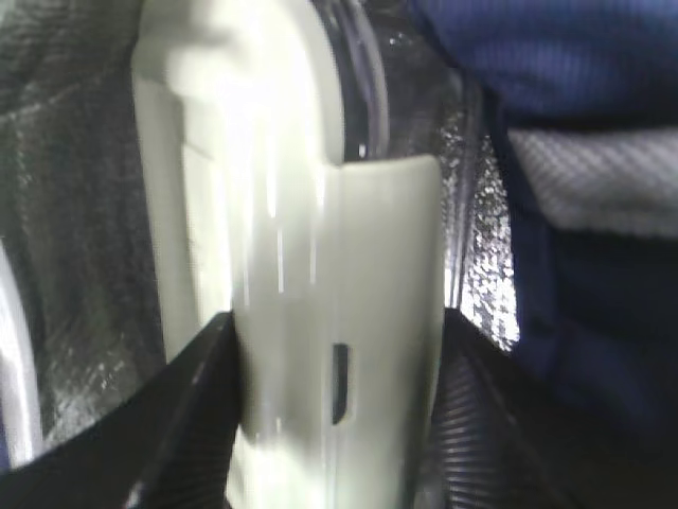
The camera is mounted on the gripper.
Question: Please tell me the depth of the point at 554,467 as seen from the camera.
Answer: I'd estimate 63 mm.

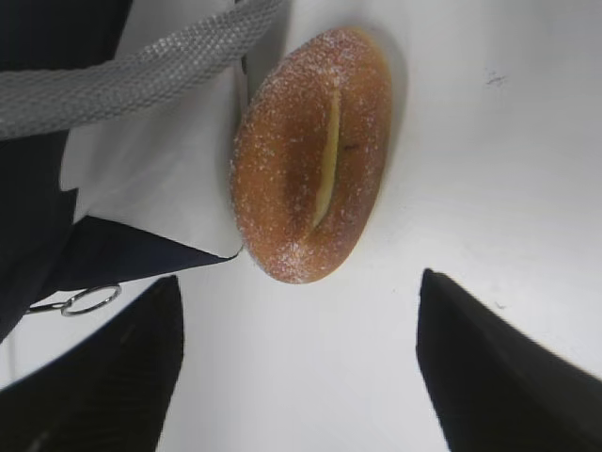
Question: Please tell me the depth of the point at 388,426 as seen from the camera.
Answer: I'd estimate 242 mm.

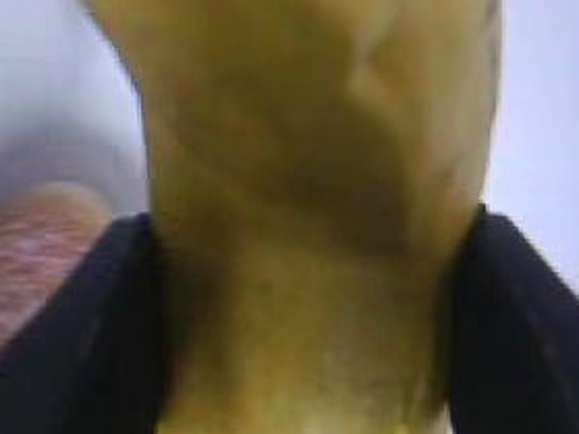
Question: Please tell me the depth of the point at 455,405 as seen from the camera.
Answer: I'd estimate 119 mm.

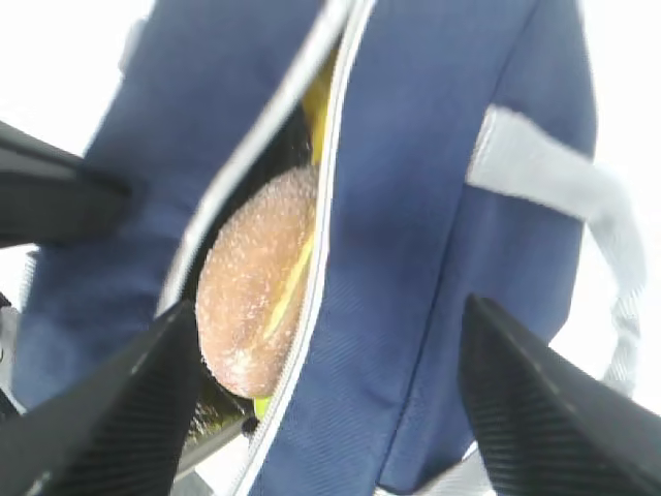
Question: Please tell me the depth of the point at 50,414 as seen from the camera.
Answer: I'd estimate 75 mm.

